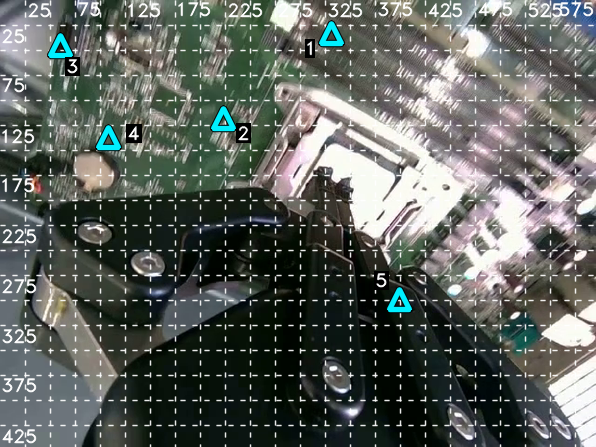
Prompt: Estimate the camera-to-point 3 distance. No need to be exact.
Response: Approximately 15 centimetres.

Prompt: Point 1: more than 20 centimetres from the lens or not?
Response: No.

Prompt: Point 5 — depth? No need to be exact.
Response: Approximately 9 centimetres.

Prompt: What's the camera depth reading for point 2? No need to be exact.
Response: Approximately 17 centimetres.

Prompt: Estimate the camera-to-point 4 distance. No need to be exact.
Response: Approximately 18 centimetres.

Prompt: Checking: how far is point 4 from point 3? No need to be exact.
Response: Approximately 4 centimetres.

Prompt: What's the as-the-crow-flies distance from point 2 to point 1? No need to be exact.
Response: Approximately 6 centimetres.

